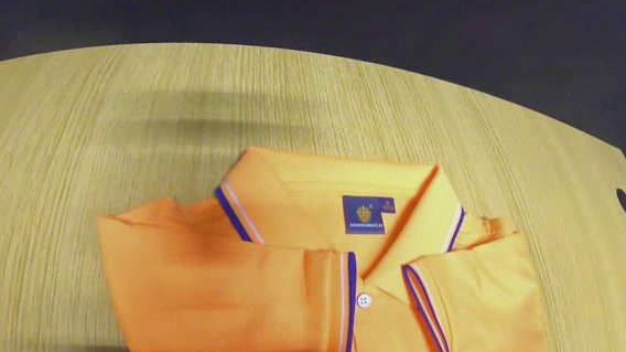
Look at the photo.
**Question:** Tell me: the orange polo shirt @ column 273, row 320 or the point at column 251, row 23, which is nearer the camera?
[A] the point at column 251, row 23 [B] the orange polo shirt @ column 273, row 320
**Answer:** B

**Question:** Estimate the distance between the camera and the point at column 208, row 159.
[A] 9.5 inches [B] 5.3 inches
**Answer:** A

**Question:** Can you tell how far the point at column 122, row 34 is from the camera?
[A] 11.1 inches [B] 5.2 inches
**Answer:** A

